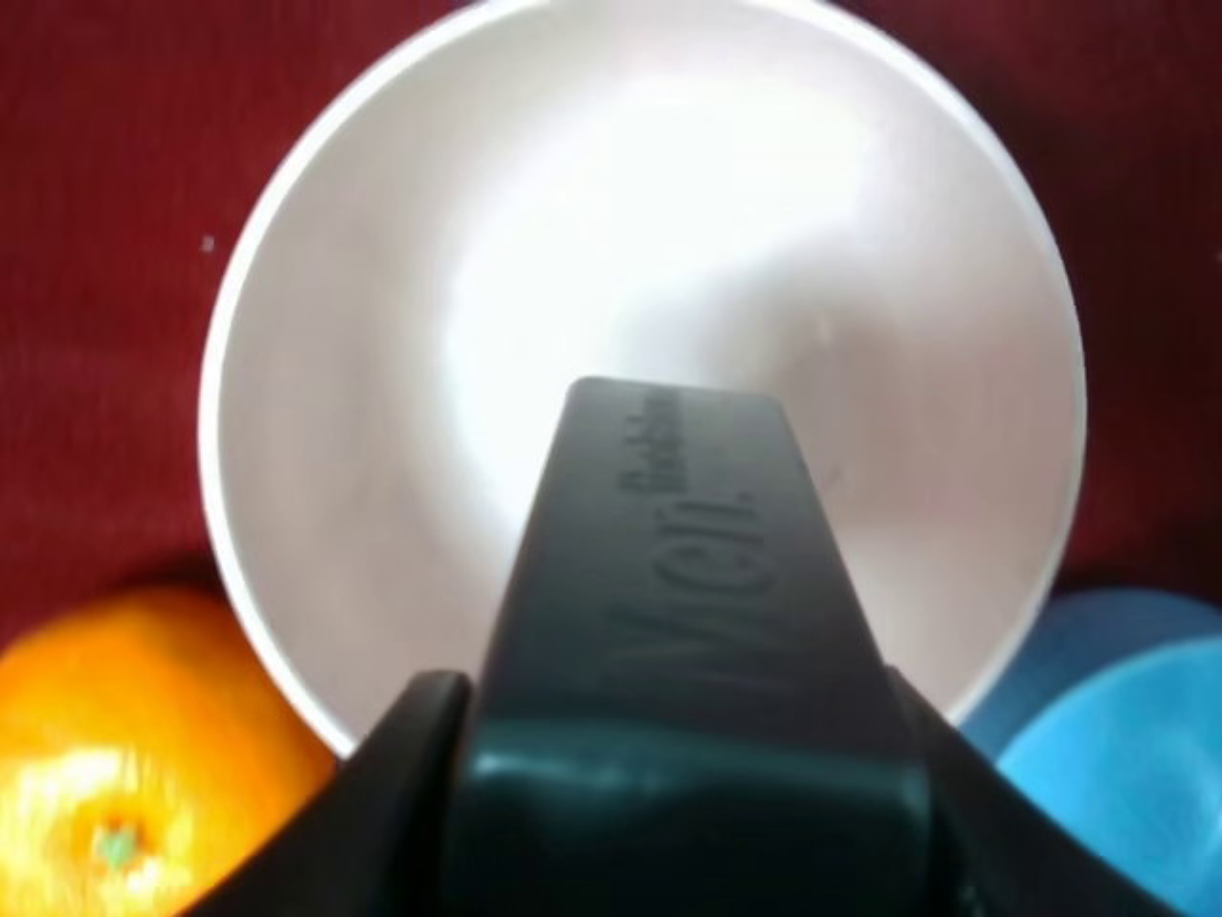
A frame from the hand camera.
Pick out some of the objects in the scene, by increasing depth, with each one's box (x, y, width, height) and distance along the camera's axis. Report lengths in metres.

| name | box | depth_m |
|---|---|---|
| orange fruit | [0, 588, 334, 329] | 0.221 |
| white bowl | [200, 0, 885, 755] | 0.250 |
| blue cup | [964, 590, 258, 325] | 0.300 |

